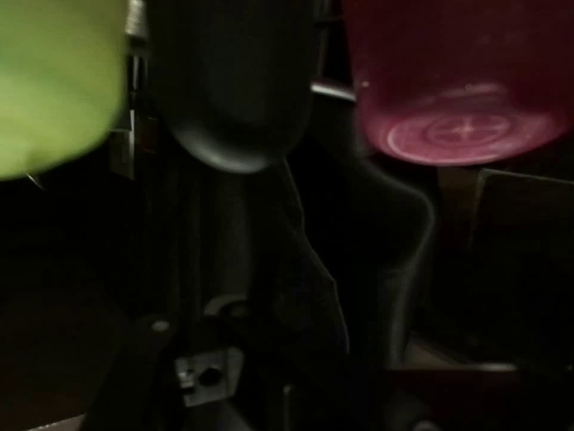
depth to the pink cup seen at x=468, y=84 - 9.4 cm
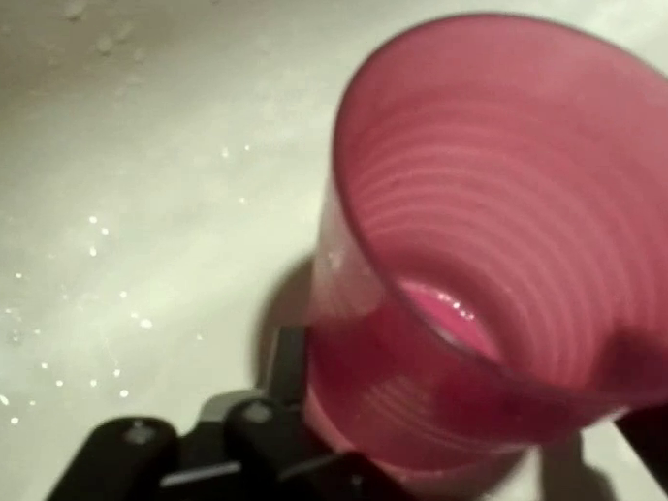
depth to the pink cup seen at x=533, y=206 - 15.8 cm
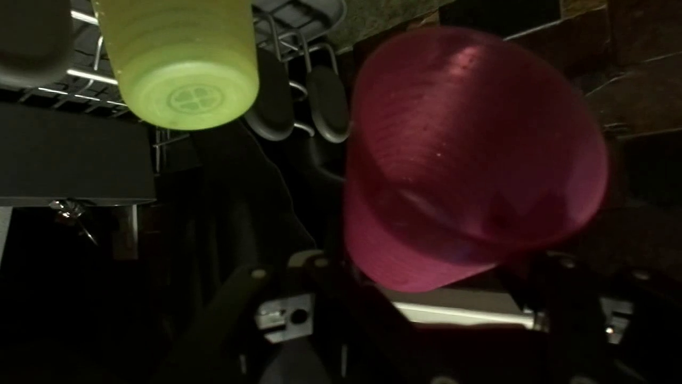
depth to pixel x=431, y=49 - 12.5 cm
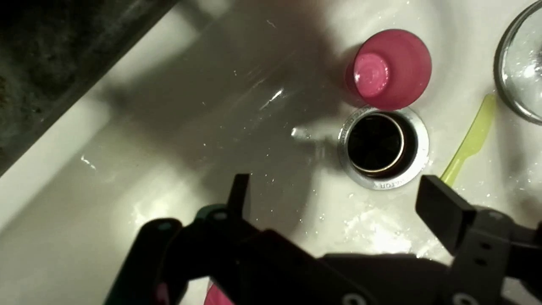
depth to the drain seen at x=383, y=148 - 39.2 cm
